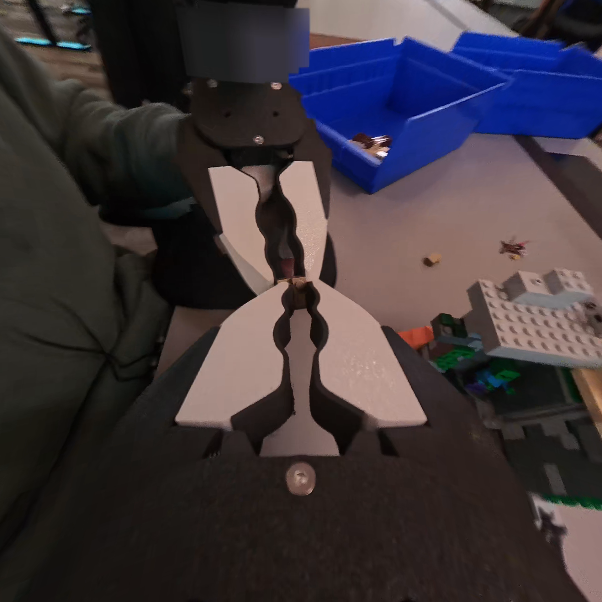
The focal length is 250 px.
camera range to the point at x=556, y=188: 428 mm
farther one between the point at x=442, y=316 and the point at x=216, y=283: the point at x=216, y=283
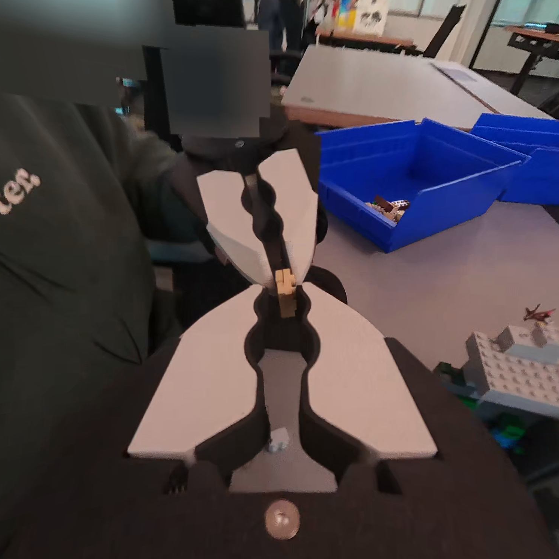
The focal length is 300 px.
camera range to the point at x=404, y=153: 634 mm
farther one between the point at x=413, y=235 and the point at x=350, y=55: the point at x=350, y=55
